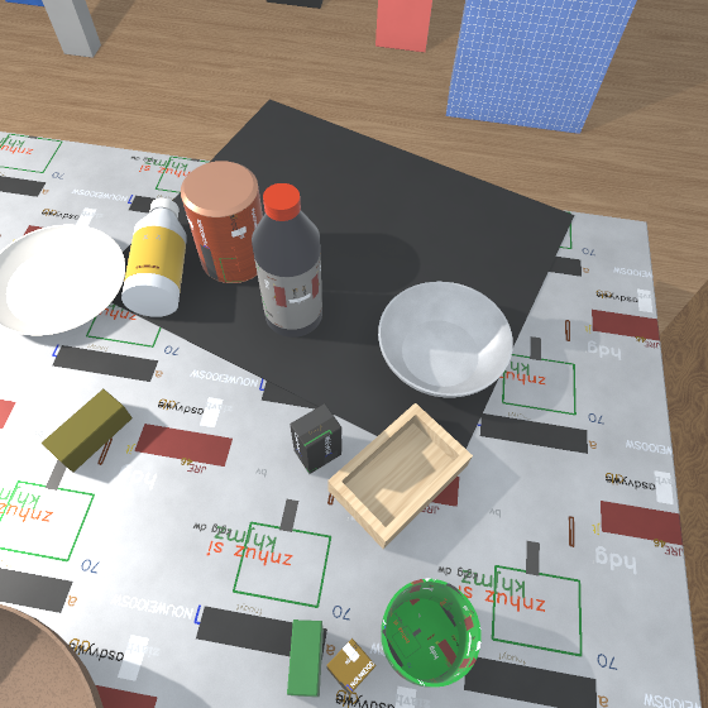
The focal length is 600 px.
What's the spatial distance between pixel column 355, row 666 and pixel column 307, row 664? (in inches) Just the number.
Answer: 1.3
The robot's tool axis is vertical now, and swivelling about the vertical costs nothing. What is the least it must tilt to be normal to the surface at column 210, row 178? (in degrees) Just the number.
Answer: 0
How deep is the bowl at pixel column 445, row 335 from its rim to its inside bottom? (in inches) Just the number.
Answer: 1.3
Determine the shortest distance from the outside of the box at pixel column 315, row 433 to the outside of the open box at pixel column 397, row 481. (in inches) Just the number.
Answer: 0.7
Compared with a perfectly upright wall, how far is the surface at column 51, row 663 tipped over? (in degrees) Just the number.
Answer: 49
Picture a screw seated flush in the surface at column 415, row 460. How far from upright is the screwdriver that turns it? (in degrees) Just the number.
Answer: 0
